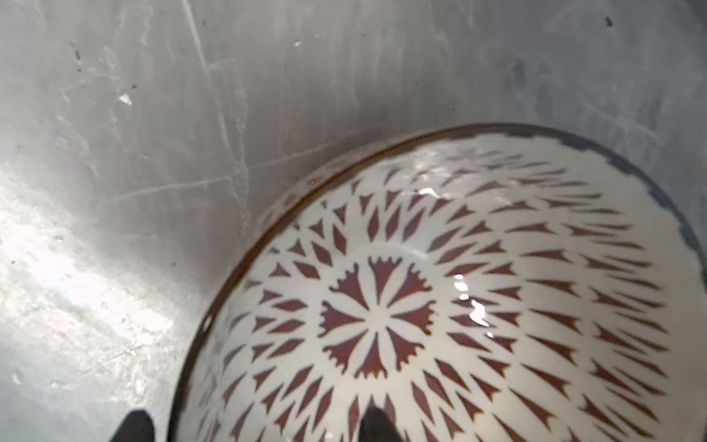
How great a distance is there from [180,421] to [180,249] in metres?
0.05

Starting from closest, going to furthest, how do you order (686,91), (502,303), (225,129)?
(225,129) → (502,303) → (686,91)

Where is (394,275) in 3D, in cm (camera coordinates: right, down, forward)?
(0.9, 1.3, 15.3)

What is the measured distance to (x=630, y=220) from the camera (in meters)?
0.14

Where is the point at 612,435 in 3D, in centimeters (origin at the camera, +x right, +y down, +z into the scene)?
(6.2, 4.8, 15.6)

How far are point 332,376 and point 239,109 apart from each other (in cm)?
7.3

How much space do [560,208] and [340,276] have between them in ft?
0.18

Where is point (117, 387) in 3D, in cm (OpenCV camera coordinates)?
(-6.7, 4.3, 14.7)

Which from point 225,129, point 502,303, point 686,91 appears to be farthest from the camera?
point 686,91

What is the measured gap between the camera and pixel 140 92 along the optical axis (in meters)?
0.13

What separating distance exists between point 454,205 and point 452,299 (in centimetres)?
2.7

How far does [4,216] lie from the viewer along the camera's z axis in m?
0.12

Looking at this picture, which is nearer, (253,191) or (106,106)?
(106,106)

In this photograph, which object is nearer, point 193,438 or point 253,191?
point 193,438

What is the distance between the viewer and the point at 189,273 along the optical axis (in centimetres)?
14.5

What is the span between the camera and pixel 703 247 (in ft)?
0.69

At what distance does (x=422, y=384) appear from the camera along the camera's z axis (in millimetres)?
163

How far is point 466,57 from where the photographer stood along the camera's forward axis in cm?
15.7

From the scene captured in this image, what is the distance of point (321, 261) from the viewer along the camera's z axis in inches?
5.67

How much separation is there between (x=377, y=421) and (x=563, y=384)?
80 mm

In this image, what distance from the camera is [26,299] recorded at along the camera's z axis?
131 millimetres

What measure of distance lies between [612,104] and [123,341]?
0.16 metres
